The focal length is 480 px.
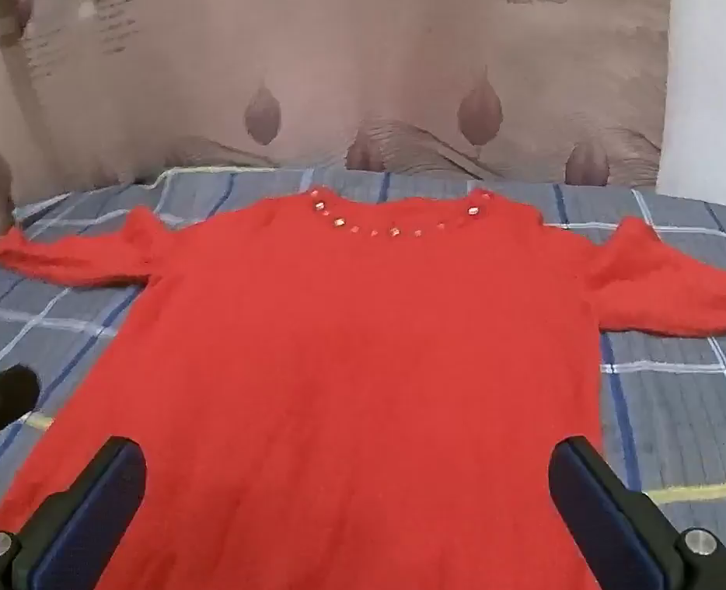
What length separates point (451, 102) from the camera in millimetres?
521

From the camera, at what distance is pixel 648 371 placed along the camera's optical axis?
0.30 metres

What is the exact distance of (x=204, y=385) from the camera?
315 millimetres

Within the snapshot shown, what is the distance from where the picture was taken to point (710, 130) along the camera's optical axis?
0.45m

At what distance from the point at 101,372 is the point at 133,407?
2.24 inches

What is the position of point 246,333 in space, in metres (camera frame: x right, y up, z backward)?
(-0.089, -0.030, -0.361)

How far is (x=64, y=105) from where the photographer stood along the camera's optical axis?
617 mm

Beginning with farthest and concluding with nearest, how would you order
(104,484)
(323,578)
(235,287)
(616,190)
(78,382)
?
(616,190)
(235,287)
(78,382)
(323,578)
(104,484)

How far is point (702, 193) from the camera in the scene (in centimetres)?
50.1

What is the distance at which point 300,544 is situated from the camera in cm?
21.4

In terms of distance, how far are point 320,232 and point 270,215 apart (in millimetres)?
75

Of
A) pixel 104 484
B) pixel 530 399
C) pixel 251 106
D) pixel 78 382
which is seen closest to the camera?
pixel 104 484

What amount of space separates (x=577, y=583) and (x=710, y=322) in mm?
257

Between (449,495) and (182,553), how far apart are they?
5.66 inches

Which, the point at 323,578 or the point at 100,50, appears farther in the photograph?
the point at 100,50

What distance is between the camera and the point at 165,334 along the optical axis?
0.36 meters

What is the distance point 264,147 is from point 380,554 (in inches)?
22.02

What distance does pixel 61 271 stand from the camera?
465 millimetres

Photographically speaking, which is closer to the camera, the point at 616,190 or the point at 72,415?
the point at 72,415

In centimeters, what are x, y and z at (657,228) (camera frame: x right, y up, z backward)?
(32.9, 7.4, -45.8)

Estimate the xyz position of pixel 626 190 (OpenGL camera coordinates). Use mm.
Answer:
(324, 128, -515)

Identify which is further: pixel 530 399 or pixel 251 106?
pixel 251 106

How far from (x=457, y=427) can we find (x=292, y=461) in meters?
0.10
